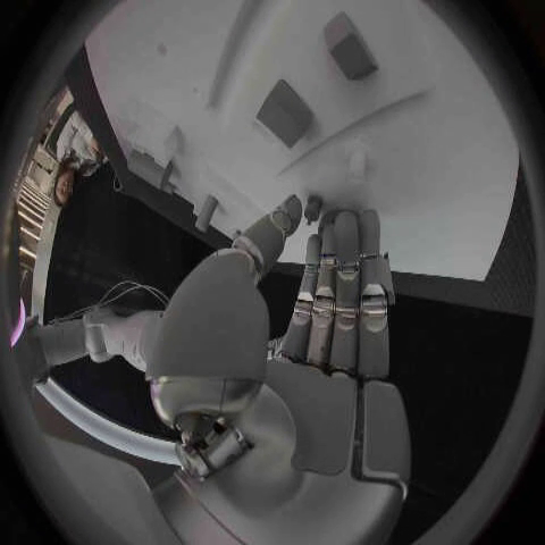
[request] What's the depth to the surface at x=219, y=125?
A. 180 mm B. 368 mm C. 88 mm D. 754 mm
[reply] C.
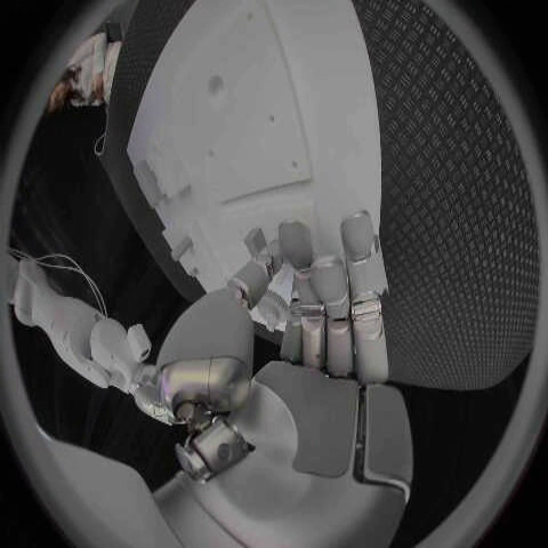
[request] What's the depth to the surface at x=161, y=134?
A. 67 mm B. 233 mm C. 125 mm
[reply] C.
